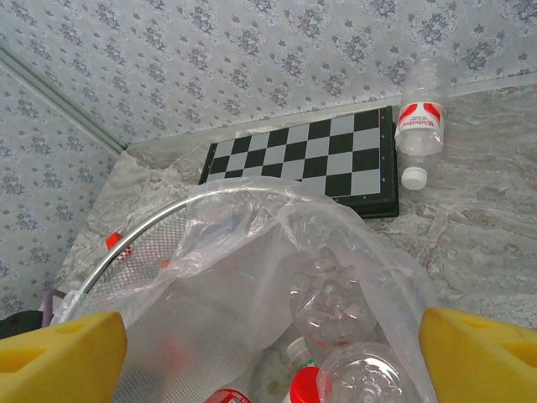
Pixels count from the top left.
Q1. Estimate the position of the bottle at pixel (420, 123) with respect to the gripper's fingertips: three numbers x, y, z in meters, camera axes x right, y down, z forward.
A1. (0.208, -0.143, 0.357)

